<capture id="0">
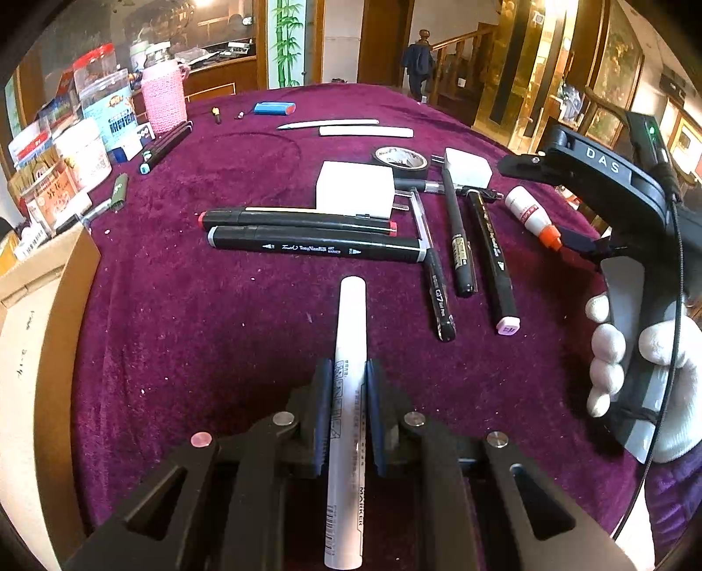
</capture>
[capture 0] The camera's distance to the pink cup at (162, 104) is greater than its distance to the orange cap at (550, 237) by 0.102 meters.
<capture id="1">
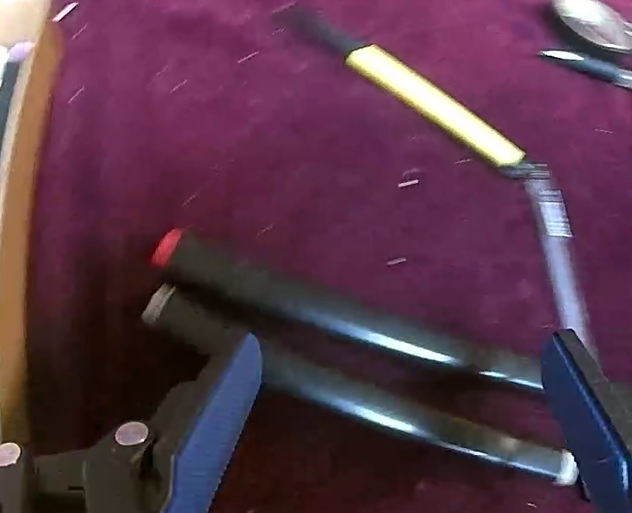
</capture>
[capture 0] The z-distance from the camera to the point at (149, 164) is 0.247 meters.
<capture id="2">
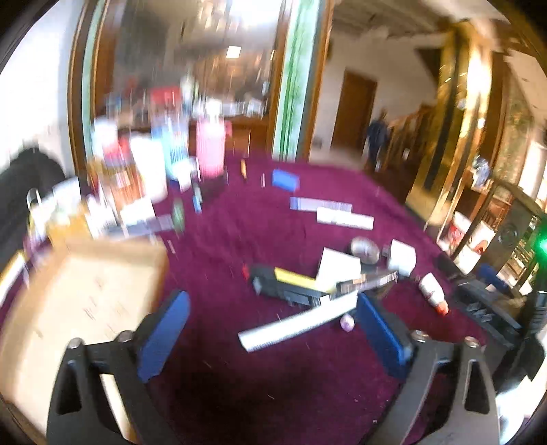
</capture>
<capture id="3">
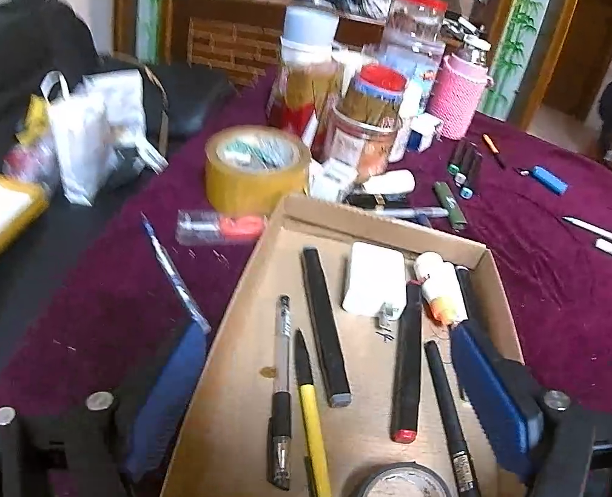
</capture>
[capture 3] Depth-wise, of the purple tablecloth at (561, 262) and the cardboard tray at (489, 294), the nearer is the cardboard tray.
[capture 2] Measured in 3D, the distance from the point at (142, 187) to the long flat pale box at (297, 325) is 0.381 meters.
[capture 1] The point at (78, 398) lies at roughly 0.135 meters from the camera.
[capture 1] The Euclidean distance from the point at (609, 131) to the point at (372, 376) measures 0.184 meters.
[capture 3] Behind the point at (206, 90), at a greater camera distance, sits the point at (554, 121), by 2.404 meters.
